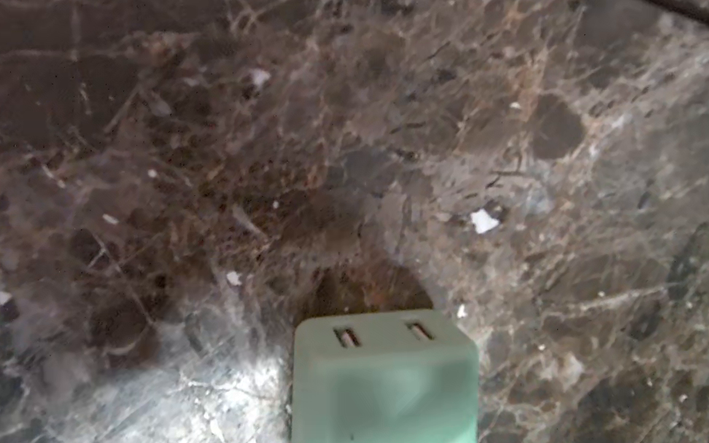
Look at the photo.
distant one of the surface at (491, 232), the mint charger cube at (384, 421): surface at (491, 232)
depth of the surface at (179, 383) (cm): 12.1
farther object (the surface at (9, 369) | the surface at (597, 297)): surface at (597, 297)
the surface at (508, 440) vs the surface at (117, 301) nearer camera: surface at (117, 301)
